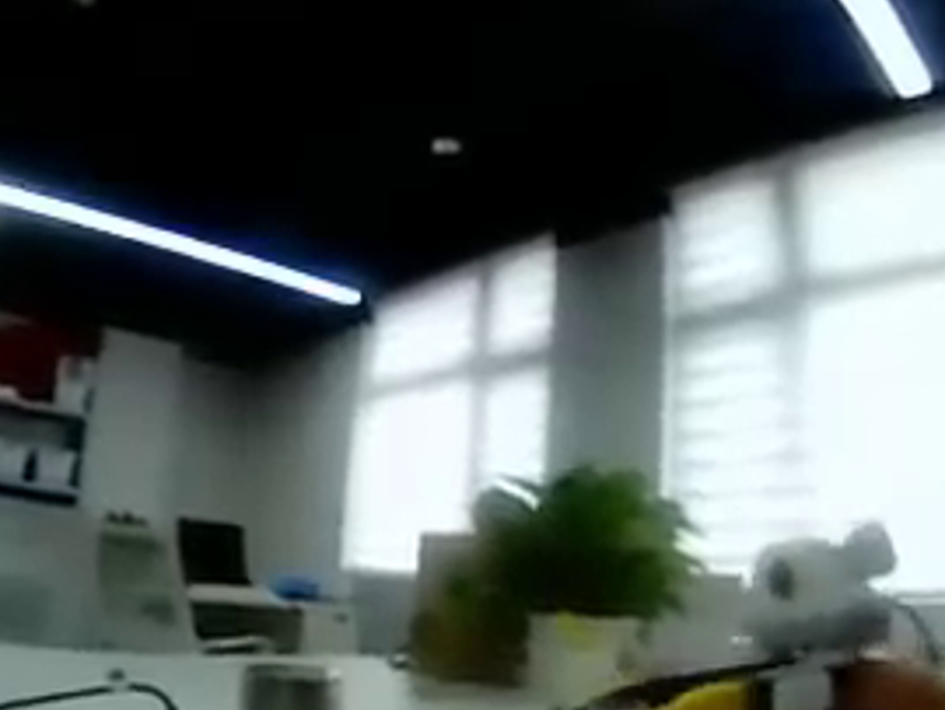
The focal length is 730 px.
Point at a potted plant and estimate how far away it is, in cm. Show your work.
Location: (579, 557)
Opposite edges: (499, 648), (638, 477)
Size in the image = sqrt((638 - 499)^2 + (648 - 477)^2) = 220 px
Physical size ≈ 35.2 cm
Distance = focal length * physical size / size in the image = 730 * 35.2 / 220 = 116.8 cm
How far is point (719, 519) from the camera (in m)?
2.725
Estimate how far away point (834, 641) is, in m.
0.364
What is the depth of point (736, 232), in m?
2.858
